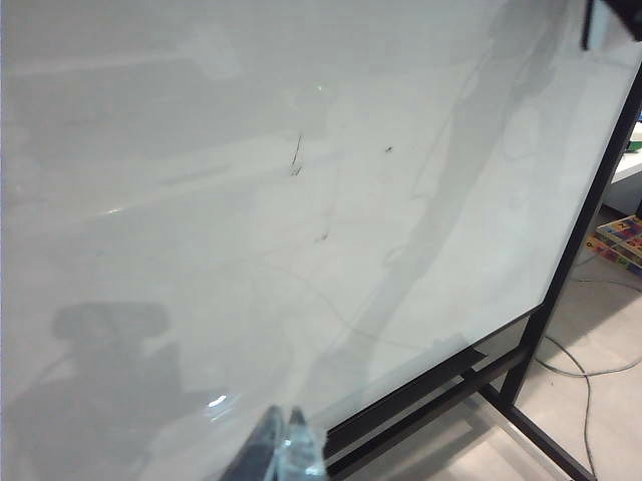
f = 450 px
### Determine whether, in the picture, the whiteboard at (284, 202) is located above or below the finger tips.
Above.

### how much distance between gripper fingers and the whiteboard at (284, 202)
36.6 cm.

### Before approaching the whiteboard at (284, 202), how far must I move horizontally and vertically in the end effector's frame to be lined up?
3.9 cm left, 10.5 cm down.

